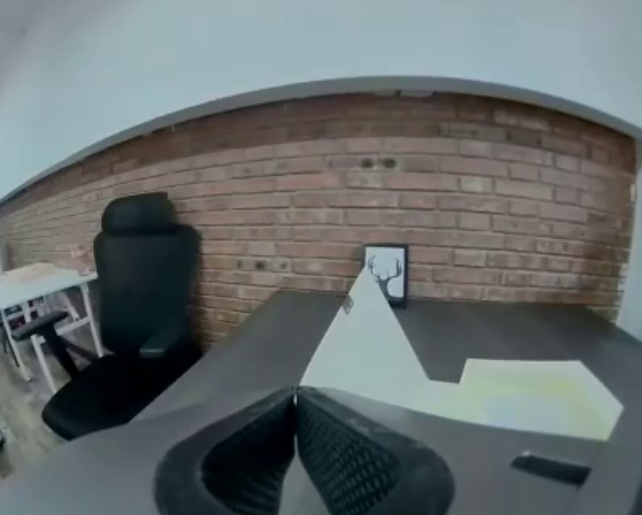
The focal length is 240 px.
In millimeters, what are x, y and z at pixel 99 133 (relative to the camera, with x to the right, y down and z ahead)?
(-960, -579, 756)

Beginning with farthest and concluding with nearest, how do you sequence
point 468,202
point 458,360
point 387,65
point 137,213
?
point 137,213 > point 468,202 > point 387,65 > point 458,360

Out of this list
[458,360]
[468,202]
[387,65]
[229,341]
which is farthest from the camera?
[468,202]

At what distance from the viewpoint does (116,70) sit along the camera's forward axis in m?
0.685

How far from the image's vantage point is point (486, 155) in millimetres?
682

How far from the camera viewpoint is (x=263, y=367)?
42.2 centimetres

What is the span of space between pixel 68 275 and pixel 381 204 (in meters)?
1.676

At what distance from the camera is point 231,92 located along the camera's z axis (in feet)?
2.124

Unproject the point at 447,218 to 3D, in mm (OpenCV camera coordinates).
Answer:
(403, -124, 740)

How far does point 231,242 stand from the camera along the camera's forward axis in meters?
0.881

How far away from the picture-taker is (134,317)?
2.601 ft

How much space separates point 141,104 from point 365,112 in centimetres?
83.0

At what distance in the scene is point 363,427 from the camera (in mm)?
71

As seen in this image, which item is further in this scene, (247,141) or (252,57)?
(247,141)

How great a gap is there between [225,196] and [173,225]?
0.810ft

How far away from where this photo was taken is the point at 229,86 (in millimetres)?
644

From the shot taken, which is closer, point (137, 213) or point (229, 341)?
point (229, 341)

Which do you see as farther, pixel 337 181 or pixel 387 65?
pixel 337 181

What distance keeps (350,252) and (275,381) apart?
519 millimetres

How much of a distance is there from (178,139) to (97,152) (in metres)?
0.610

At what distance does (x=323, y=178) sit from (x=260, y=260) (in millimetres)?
368

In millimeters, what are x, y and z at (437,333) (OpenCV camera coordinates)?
(291, 182, 562)

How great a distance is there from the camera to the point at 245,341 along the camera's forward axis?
0.511m
